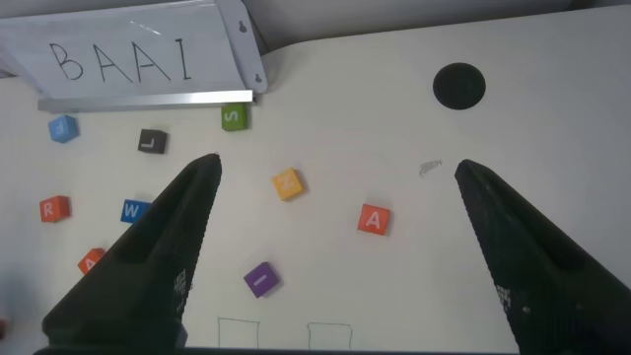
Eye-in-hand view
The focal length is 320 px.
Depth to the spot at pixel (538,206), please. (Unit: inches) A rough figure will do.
around 14 inches
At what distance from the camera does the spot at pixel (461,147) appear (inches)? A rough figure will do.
around 15 inches
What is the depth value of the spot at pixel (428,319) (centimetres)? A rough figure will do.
around 35 centimetres
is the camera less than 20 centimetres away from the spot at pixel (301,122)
no
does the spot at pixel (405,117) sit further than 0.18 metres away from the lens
yes
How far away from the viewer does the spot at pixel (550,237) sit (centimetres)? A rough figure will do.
around 8 centimetres
